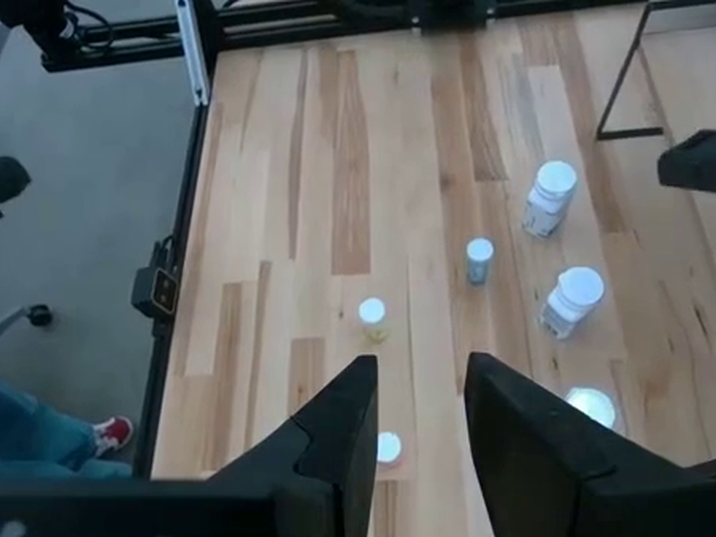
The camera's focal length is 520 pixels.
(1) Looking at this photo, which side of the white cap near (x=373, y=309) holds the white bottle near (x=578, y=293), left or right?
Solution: Right
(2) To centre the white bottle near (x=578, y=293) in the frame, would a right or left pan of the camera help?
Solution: Right
